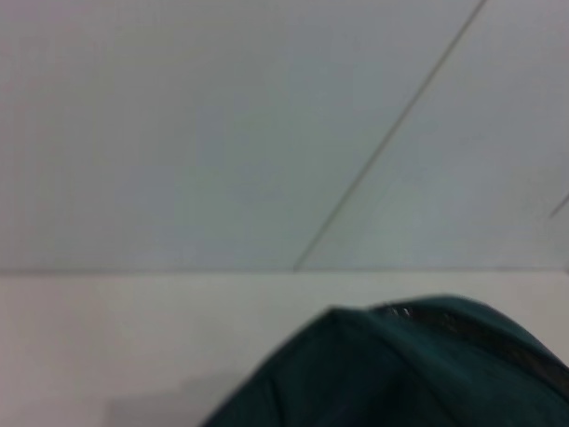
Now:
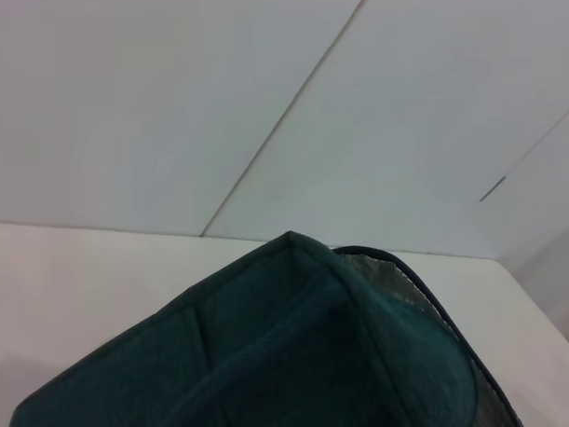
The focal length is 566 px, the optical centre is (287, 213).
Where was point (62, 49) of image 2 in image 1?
[190, 123]
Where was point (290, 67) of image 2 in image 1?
[376, 115]
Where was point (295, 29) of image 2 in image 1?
[383, 82]
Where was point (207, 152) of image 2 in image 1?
[301, 195]
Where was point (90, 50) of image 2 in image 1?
[212, 121]
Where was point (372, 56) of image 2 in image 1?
[450, 97]
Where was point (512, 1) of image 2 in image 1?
out of view
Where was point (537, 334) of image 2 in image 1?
out of view
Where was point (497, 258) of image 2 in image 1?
[564, 268]
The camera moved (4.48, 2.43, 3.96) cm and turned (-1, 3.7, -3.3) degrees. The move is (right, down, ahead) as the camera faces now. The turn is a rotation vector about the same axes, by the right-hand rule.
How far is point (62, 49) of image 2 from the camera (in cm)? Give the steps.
Same point in image 1: (190, 123)
Lens distortion: small
Without the rotation = (190, 123) rotated by (1, -3.7, 3.3) degrees = (157, 105)
Disparity in x = 157 - 62 = 95 px
Pixels from centre = 157 - 287 = -130 px
Depth = (focal length × move right - pixels from centre × move ahead) / disparity = (566 × 4.48 - (-130) × 3.96) / 95 = (2535.68 - (-514.8)) / 95 = 3050.48 / 95 = 32.1 cm
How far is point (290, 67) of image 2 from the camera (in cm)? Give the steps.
Same point in image 1: (376, 115)
Lens distortion: small
Without the rotation = (376, 115) rotated by (1, -3.7, 3.3) degrees = (345, 110)
Disparity in x = 345 - 290 = 55 px
Pixels from centre = 345 - 287 = 58 px
Depth = (focal length × move right - pixels from centre × move ahead) / disparity = (566 × 4.48 - 58 × 3.96) / 55 = (2535.68 - 229.68) / 55 = 2306 / 55 = 41.9 cm
